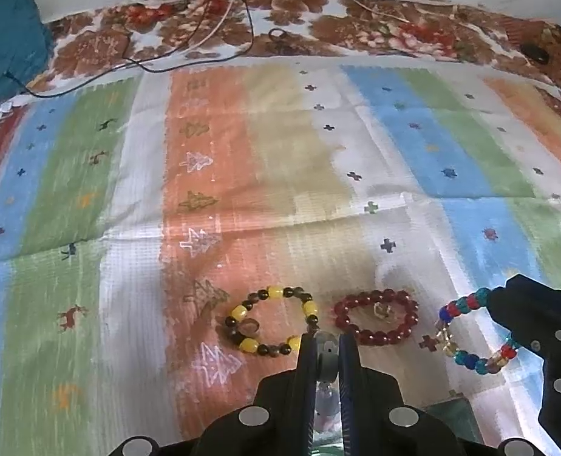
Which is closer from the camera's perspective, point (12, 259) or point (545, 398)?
point (545, 398)

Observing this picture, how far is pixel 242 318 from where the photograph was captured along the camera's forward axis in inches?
12.80

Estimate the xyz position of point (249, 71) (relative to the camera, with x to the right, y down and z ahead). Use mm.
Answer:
(-62, -281, 632)

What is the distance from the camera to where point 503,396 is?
25.9cm

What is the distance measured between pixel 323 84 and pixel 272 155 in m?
0.226

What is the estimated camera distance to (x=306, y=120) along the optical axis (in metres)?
0.535

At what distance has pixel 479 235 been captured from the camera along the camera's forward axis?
397mm

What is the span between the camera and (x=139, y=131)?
505 mm

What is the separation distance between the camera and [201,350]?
0.300 metres

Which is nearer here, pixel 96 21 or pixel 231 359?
pixel 231 359

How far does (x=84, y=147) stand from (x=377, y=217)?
418 mm

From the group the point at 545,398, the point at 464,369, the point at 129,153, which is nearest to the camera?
the point at 545,398

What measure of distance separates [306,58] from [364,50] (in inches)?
6.01

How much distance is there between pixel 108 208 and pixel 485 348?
0.428m

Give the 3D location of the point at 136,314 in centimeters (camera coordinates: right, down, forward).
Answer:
(-13.4, 7.7, 31.9)

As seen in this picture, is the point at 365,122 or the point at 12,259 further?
the point at 365,122

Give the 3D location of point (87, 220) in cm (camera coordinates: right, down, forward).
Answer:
(-22.5, -1.2, 39.3)

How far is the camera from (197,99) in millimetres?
563

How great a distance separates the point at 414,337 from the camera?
1.034 ft

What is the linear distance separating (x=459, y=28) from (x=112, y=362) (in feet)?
3.468

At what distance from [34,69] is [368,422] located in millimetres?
908

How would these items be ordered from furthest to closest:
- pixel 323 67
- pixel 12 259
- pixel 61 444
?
pixel 323 67 > pixel 12 259 > pixel 61 444

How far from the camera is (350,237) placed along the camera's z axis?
38.9 centimetres
